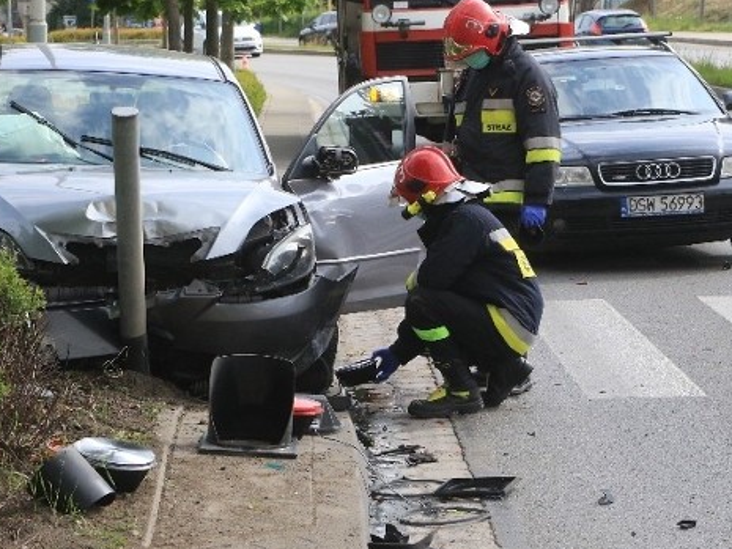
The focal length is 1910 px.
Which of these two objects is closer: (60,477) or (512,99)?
(60,477)

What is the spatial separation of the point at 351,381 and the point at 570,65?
6.36 meters

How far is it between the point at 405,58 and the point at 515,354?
12689mm

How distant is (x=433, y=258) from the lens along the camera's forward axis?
9.00 m

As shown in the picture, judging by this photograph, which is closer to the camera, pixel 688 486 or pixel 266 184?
pixel 688 486

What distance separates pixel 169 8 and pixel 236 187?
58.6ft

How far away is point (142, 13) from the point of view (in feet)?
92.3

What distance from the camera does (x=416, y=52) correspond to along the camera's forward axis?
21459 millimetres

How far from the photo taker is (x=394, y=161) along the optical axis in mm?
10678

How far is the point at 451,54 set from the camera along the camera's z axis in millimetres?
10162

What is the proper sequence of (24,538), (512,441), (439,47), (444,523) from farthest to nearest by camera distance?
1. (439,47)
2. (512,441)
3. (444,523)
4. (24,538)

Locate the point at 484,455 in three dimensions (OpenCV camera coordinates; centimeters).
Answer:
(51, 78, 827)

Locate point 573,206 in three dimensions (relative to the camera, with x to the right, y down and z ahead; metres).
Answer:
(1.43, -0.47, 13.27)

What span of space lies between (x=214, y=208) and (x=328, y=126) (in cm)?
248

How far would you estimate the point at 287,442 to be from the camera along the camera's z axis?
24.4 ft

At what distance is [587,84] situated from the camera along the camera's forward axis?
14.9 metres

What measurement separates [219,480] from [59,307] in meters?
1.67

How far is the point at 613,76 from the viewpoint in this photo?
1501 cm

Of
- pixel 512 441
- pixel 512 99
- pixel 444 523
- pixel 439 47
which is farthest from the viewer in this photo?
pixel 439 47

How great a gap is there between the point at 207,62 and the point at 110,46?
0.64 meters

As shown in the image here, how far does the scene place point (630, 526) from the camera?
702cm

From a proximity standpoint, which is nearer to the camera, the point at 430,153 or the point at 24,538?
the point at 24,538

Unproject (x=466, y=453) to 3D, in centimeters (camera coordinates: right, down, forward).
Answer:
(43, 77, 830)
